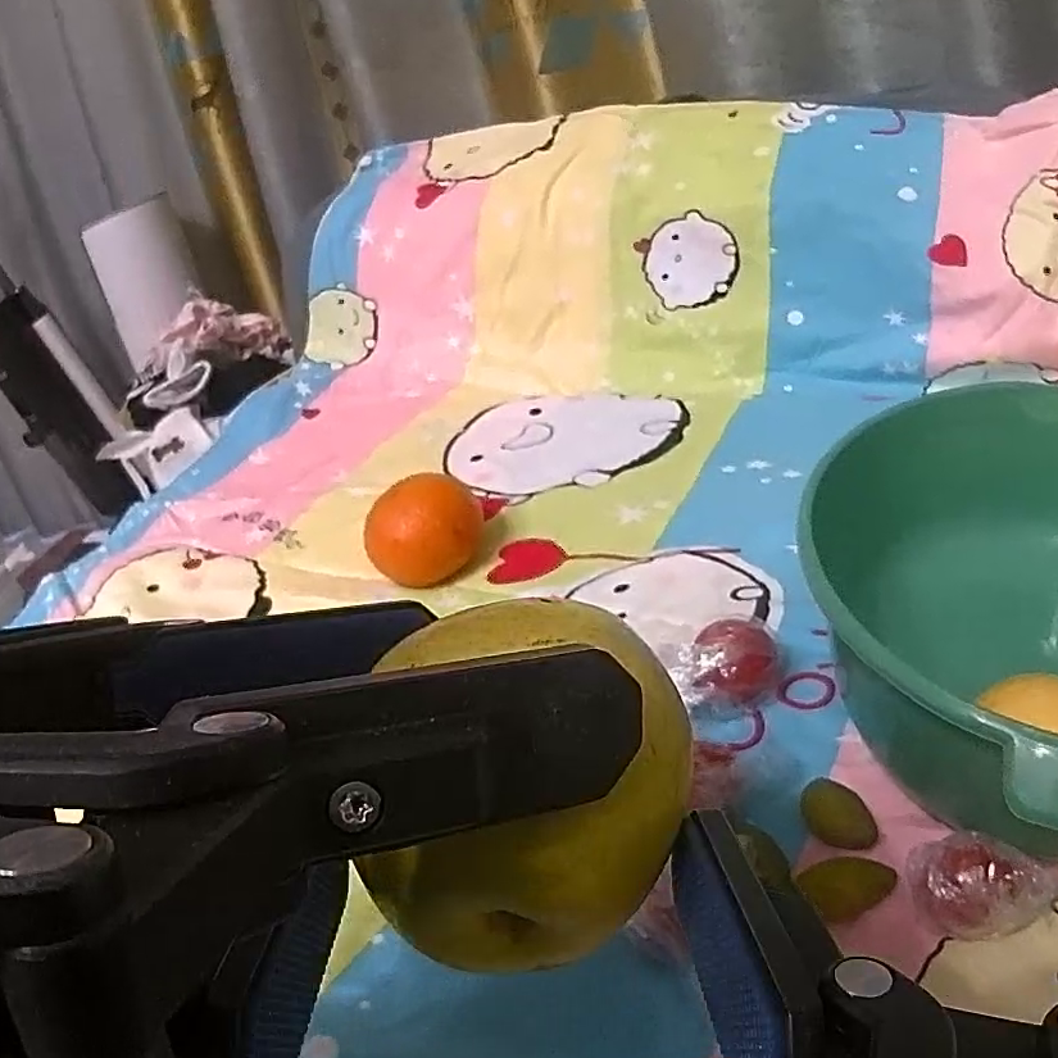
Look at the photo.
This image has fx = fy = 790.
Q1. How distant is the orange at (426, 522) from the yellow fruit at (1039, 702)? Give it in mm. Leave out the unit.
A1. 298

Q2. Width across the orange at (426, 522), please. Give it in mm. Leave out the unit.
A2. 63

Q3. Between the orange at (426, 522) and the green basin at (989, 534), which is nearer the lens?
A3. green basin

